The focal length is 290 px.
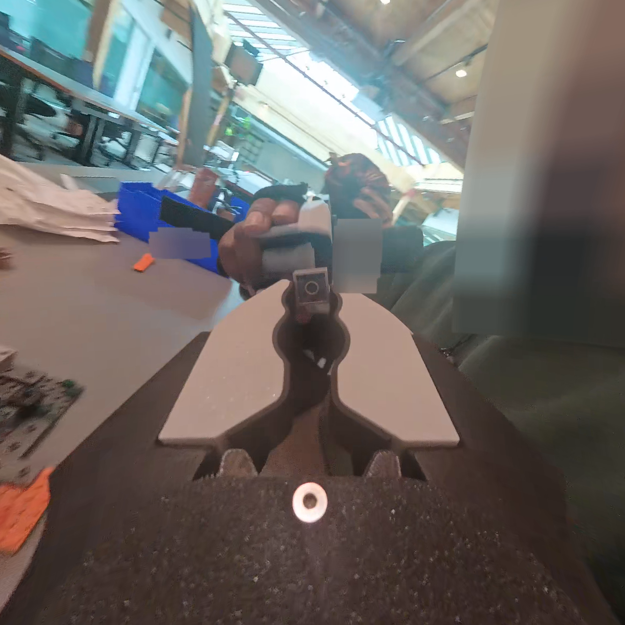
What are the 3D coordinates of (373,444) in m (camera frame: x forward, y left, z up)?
(0.067, -0.014, -0.031)

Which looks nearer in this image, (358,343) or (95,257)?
(358,343)

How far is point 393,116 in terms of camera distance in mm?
4658

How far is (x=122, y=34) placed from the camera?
4.58 metres

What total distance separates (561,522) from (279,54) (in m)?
6.54

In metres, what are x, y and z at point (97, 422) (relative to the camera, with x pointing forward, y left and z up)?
(0.260, 0.191, -0.098)

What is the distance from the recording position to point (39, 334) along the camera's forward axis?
0.30 metres

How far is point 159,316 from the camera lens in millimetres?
439

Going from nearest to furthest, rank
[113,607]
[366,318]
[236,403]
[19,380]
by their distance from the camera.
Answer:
[113,607] → [236,403] → [366,318] → [19,380]

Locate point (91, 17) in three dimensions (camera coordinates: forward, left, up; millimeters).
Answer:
(3748, 2950, 3936)

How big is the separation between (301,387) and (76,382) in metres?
0.27

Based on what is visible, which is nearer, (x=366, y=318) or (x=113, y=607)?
(x=113, y=607)

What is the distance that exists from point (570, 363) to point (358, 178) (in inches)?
27.85

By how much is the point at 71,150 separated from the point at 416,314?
189.41 inches

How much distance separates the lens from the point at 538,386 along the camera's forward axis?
222mm

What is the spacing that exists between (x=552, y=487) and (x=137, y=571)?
0.24m

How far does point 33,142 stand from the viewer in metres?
2.81

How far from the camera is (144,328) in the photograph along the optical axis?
39.7 cm

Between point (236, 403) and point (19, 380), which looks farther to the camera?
point (19, 380)

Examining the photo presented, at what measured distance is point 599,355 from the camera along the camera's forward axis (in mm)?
204

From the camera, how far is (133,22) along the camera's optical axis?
4772 millimetres

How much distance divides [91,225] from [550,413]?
0.72 meters

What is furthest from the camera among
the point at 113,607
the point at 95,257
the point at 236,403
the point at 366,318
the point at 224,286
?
the point at 224,286
